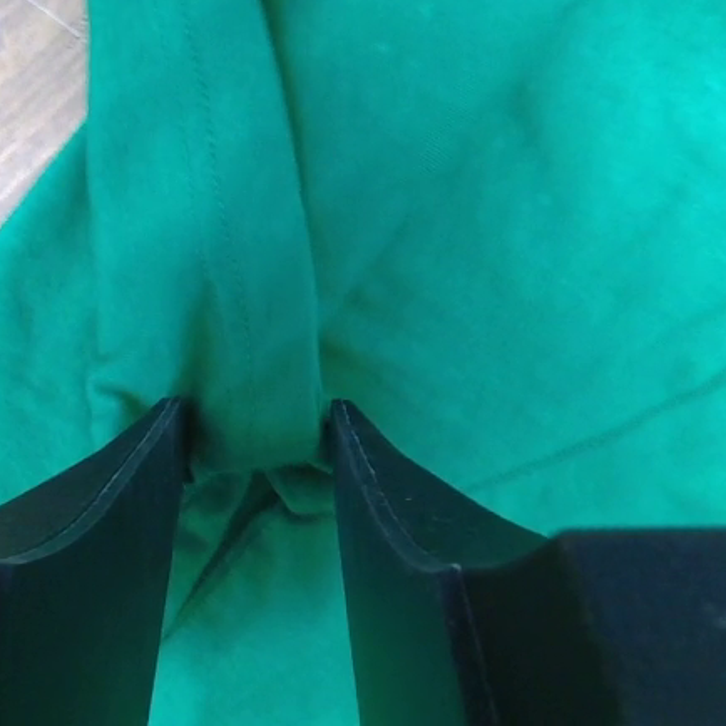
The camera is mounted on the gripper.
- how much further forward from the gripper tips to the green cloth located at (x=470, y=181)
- approximately 1.9 inches
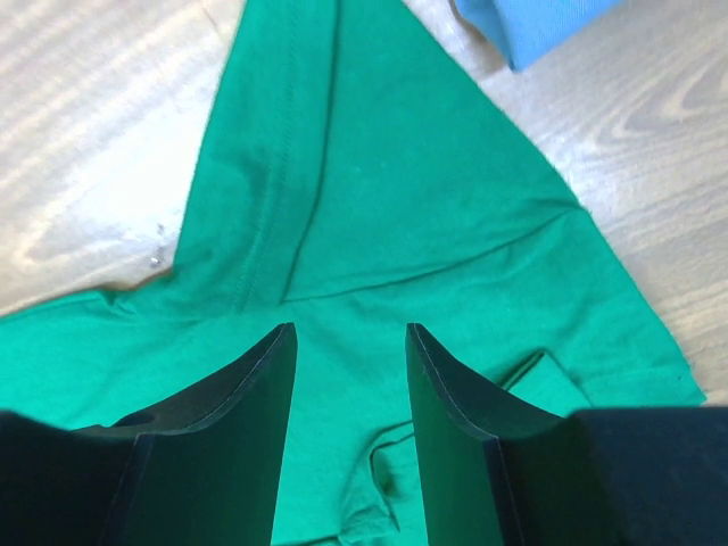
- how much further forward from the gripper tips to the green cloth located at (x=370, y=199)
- approximately 2.8 inches
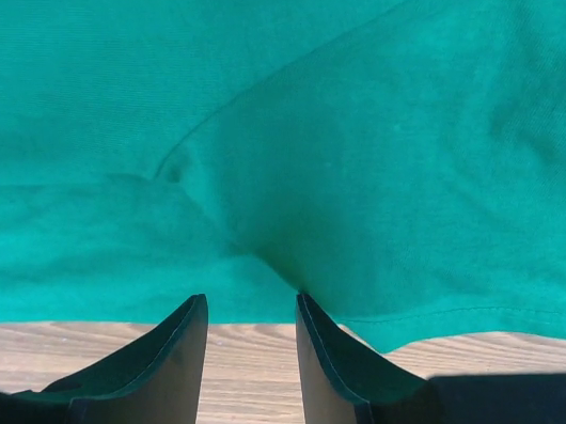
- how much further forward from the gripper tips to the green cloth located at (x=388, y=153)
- approximately 1.1 inches
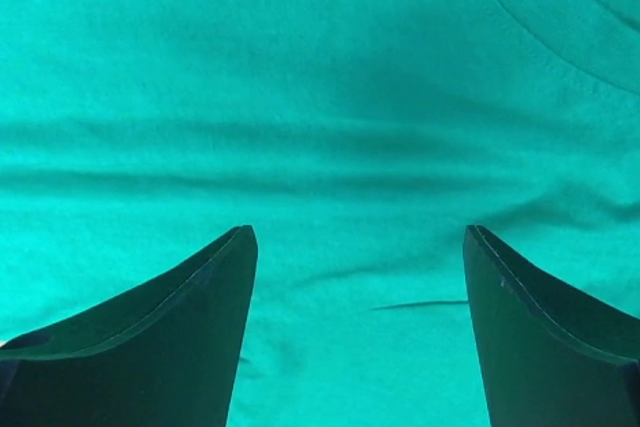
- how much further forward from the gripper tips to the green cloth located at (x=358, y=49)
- approximately 2.3 inches
